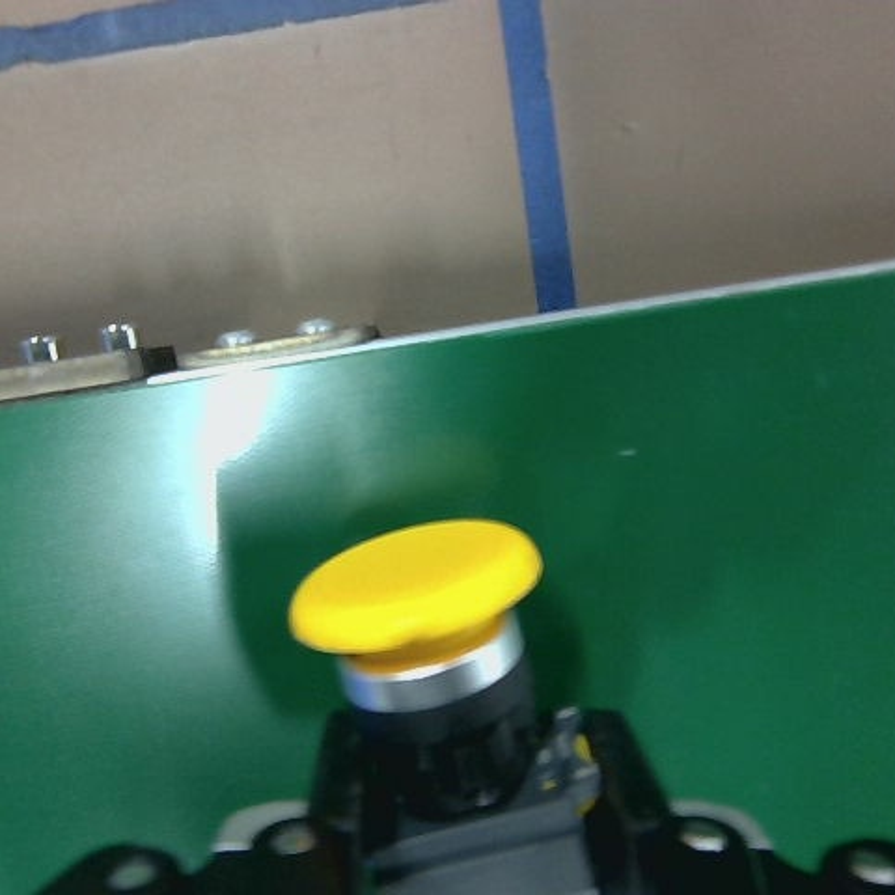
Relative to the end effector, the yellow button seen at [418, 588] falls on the left.
